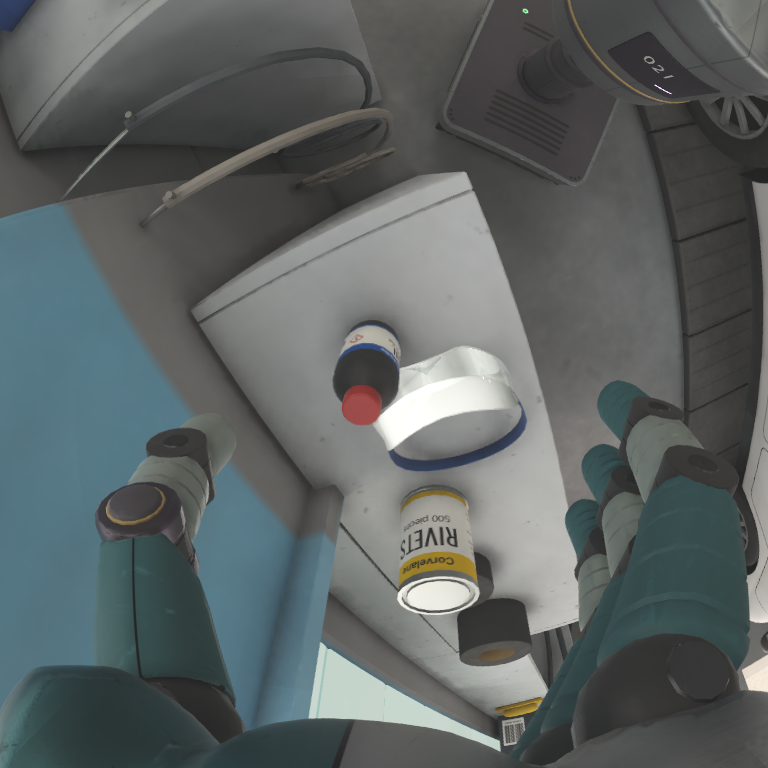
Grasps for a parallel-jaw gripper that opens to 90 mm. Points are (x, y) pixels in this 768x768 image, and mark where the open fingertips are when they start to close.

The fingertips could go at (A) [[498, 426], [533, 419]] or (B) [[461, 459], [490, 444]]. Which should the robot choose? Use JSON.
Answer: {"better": "A", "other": "too_narrow"}

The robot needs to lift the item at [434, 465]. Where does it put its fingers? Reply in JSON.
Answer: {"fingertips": [[473, 439], [478, 464]]}

